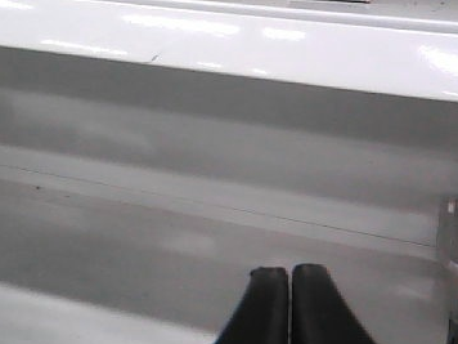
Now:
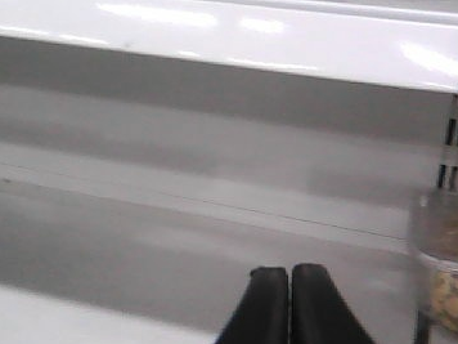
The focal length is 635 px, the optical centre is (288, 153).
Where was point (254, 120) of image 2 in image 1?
[278, 127]
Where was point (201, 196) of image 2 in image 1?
[227, 203]
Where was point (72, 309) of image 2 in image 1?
[100, 316]
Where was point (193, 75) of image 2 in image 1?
[218, 82]
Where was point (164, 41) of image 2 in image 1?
[185, 55]
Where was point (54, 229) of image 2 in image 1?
[83, 236]
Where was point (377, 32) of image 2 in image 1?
[398, 43]
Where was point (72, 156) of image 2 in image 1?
[100, 164]
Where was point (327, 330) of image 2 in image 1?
on the gripper
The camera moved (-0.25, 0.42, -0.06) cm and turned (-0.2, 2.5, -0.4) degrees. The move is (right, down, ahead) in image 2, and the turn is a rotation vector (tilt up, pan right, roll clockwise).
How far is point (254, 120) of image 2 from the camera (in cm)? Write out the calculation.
Same point in image 1: (278, 127)
Lens distortion: small
With the camera's turn undone = (278, 127) rotated by (0.2, -2.5, 0.4) degrees = (250, 125)
Shift in y = 125 - 120 = 5 px, too small to triangulate
Depth by eye: about 69.8 cm
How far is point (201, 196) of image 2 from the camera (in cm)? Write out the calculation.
Same point in image 1: (227, 203)
Lens distortion: small
With the camera's turn undone = (227, 203) rotated by (0.2, -2.5, 0.4) degrees = (199, 200)
Shift in y = 200 - 196 = 4 px, too small to triangulate
Depth by eye: about 74.6 cm
